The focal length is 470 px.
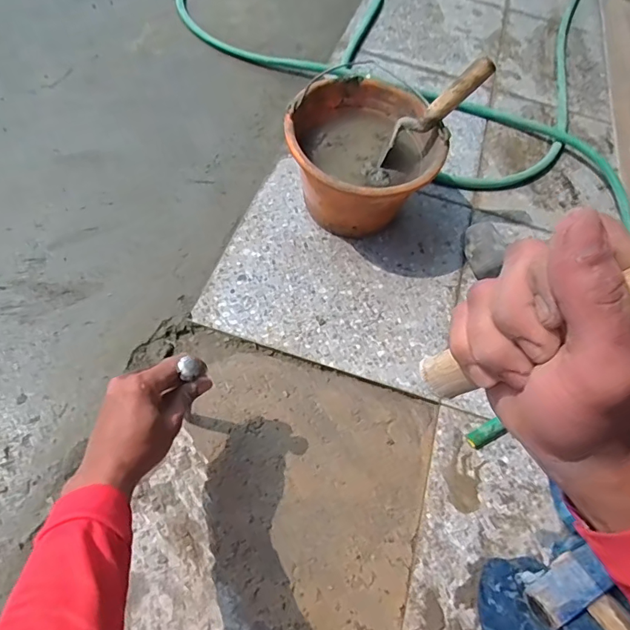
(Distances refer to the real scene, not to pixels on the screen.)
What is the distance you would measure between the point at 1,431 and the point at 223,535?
0.31 m

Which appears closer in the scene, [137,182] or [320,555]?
[320,555]

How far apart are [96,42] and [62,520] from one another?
1.06 m

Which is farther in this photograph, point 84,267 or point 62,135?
point 62,135

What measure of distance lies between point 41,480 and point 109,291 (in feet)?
0.89

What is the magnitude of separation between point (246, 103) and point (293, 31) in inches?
11.38

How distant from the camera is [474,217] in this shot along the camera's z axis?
33.64 inches

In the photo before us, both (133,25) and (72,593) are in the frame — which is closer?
(72,593)

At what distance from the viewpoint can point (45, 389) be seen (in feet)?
2.03

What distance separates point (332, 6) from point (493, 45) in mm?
408

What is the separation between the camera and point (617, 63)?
1.15 meters

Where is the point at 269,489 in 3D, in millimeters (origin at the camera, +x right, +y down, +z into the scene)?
(-56, 217, 587)

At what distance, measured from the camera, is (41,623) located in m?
0.29

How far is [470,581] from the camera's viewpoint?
1.804ft

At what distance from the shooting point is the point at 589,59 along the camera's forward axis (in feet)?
3.85

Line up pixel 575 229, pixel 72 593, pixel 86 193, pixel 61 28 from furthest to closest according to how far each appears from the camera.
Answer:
pixel 61 28 > pixel 86 193 > pixel 72 593 > pixel 575 229

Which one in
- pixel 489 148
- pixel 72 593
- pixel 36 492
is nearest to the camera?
pixel 72 593

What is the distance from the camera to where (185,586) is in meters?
0.53

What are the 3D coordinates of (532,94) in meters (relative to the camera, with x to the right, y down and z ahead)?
(0.489, -0.498, 1.065)

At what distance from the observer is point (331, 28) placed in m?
1.12

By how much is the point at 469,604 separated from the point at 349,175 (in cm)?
57.9

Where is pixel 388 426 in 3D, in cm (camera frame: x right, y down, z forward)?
(10.0, 15.2, 64.4)

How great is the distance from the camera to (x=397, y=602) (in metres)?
0.54
